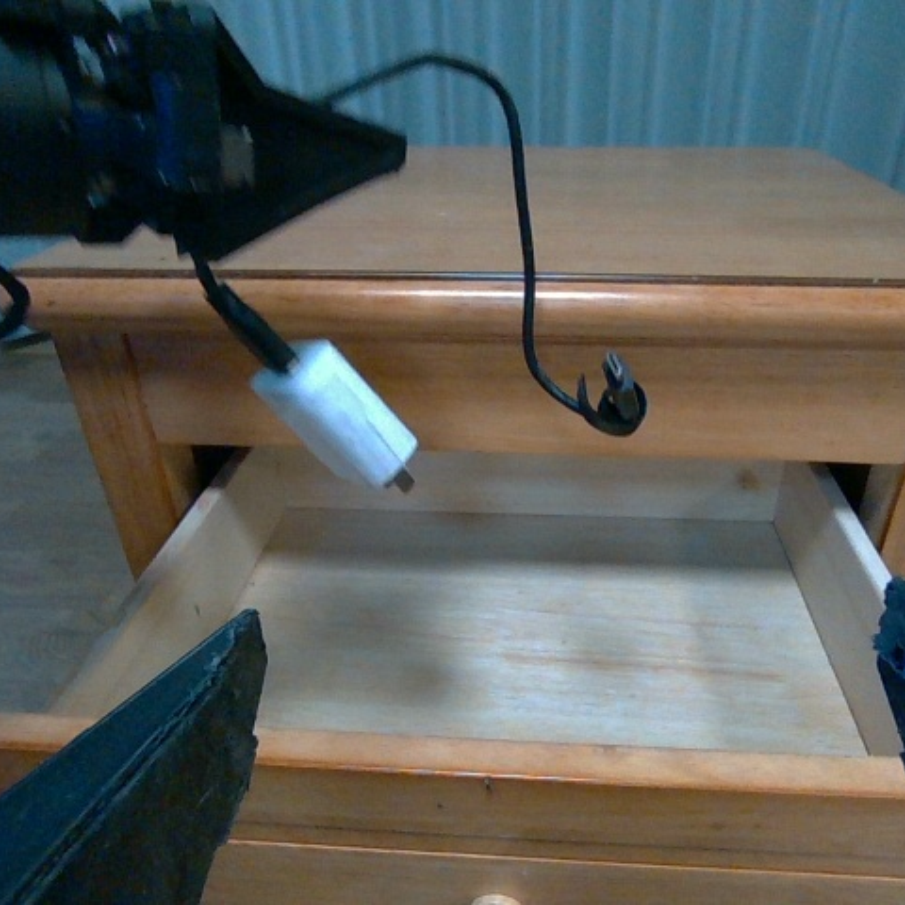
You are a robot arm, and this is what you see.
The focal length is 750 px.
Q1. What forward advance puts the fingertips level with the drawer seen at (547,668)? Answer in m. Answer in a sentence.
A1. Along the gripper's pointing direction, the drawer seen at (547,668) lies ahead of the fingertips by 0.22m.

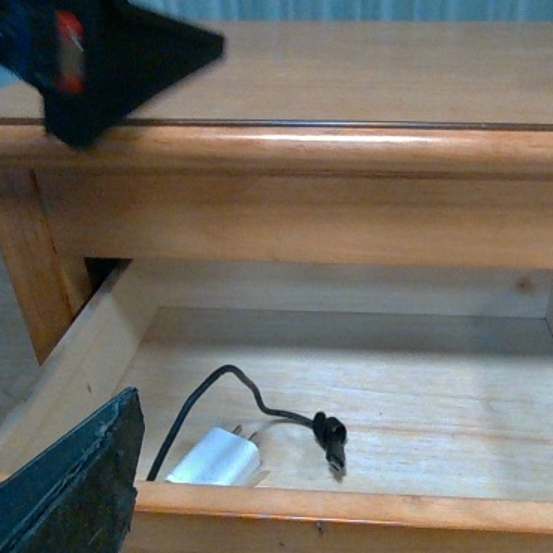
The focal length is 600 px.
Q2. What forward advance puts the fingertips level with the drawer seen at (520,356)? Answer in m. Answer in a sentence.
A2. Along the gripper's pointing direction, the drawer seen at (520,356) lies ahead of the fingertips by 0.29m.

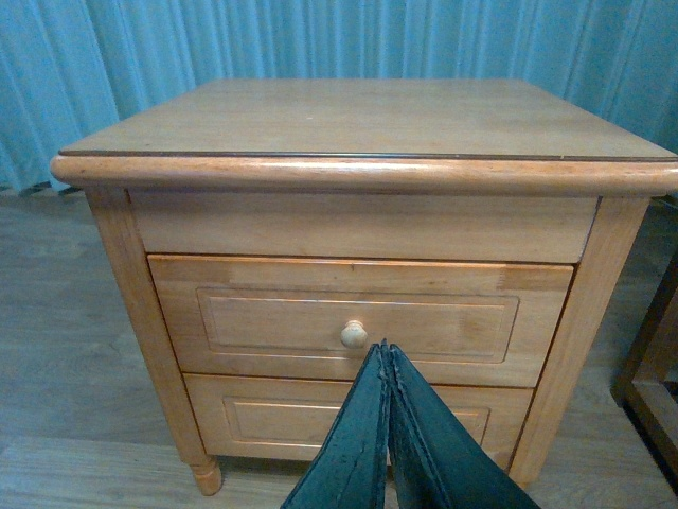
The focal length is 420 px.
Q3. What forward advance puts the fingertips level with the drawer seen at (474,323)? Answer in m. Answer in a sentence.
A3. Along the gripper's pointing direction, the drawer seen at (474,323) lies ahead of the fingertips by 0.23m.

